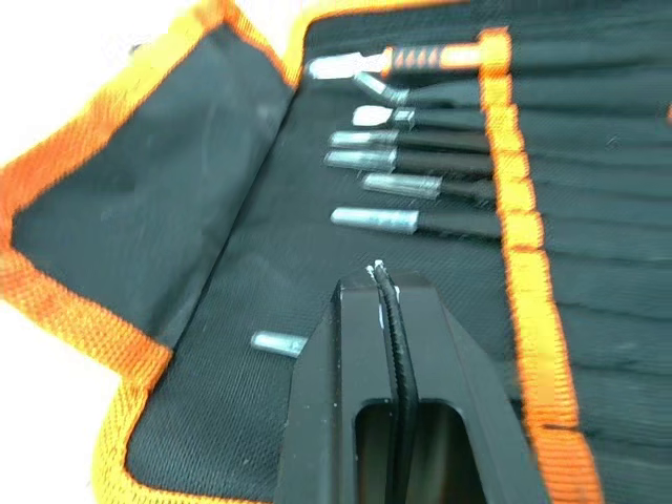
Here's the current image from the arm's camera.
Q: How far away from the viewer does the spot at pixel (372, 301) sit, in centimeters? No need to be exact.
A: 7
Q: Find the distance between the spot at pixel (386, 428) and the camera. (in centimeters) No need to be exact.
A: 6
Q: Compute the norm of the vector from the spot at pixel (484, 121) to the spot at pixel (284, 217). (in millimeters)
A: 82
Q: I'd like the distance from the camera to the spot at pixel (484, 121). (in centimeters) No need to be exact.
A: 15
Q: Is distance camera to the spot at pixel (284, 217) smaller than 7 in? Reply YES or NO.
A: YES
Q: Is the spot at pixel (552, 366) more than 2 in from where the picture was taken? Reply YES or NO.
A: YES
